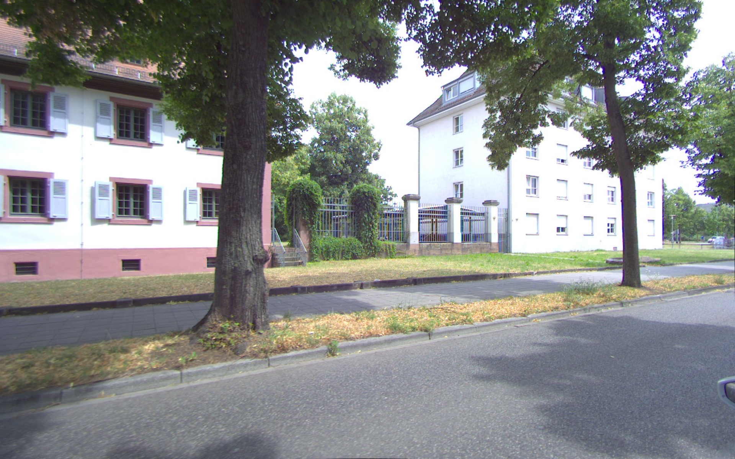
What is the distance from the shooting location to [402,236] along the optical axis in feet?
73.1

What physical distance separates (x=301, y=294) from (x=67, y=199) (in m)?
11.5

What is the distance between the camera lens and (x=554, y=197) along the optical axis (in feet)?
97.1

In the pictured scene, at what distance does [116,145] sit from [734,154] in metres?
24.3

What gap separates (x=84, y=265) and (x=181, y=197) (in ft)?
13.7

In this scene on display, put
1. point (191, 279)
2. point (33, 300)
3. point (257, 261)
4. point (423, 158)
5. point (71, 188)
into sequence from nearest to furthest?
point (257, 261) → point (33, 300) → point (191, 279) → point (71, 188) → point (423, 158)

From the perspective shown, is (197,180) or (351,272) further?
(197,180)

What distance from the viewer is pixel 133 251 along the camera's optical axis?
1487 centimetres

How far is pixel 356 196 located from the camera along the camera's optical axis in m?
20.1

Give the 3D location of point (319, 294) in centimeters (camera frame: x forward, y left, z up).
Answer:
(821, 111, -131)

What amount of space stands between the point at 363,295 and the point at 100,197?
1201cm

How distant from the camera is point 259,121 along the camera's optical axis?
5.03 meters

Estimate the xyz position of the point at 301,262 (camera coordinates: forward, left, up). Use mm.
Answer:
(15987, 2933, -1252)

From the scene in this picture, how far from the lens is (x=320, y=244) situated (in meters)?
19.0

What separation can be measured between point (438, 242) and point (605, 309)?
51.5ft

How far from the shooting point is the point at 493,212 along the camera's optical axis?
25.8 metres

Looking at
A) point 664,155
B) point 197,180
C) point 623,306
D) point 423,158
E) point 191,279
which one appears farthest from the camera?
point 423,158

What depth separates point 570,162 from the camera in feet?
101

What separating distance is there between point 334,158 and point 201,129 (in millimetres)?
28384

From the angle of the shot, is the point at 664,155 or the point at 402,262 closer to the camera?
the point at 664,155

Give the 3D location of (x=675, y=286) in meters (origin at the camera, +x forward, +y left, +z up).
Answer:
(10.50, -8.50, -1.45)

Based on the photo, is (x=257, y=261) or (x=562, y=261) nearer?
(x=257, y=261)

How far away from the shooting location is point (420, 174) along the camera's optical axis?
3526cm
